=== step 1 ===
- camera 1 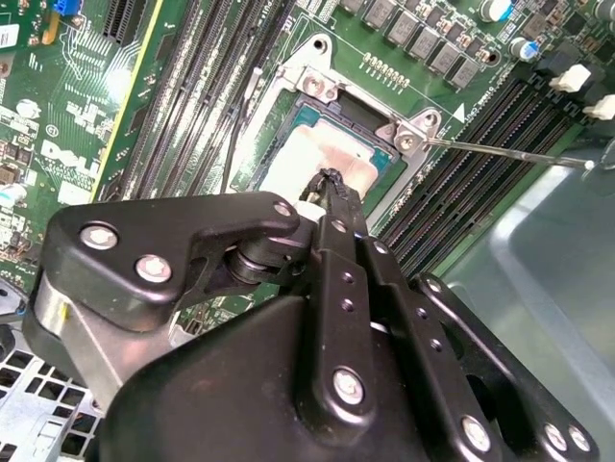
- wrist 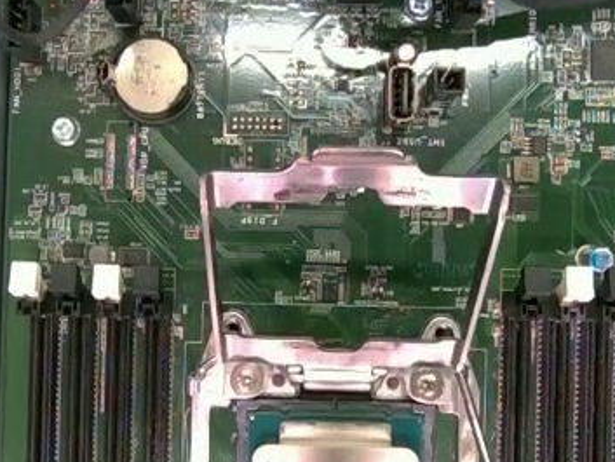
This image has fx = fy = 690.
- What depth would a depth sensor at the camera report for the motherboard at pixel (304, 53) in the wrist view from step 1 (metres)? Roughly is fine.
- 0.19 m, roughly.
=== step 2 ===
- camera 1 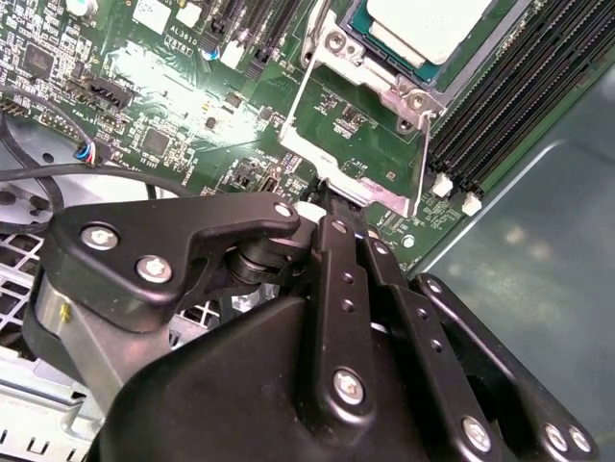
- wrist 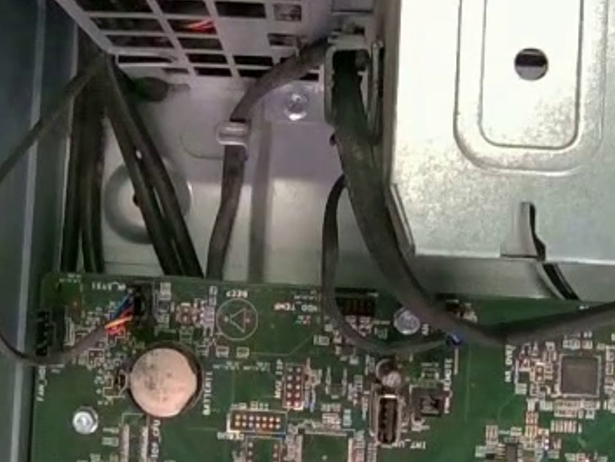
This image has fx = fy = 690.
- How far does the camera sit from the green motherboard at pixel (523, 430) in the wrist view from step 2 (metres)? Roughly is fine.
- That's 0.21 m.
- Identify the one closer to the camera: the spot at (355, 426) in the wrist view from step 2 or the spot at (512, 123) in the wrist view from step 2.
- The spot at (512, 123) in the wrist view from step 2 is closer to the camera.
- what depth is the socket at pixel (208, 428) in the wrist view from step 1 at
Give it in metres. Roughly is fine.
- The depth is 0.18 m.
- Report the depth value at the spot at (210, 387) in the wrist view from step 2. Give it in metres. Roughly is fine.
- It's roughly 0.21 m from the lens.
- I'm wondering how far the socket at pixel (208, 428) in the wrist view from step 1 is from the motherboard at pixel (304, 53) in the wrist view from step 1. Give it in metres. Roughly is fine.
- The distance is about 0.10 m.
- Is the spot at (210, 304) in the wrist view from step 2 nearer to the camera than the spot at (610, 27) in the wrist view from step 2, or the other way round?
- The spot at (610, 27) in the wrist view from step 2 is the nearer one.
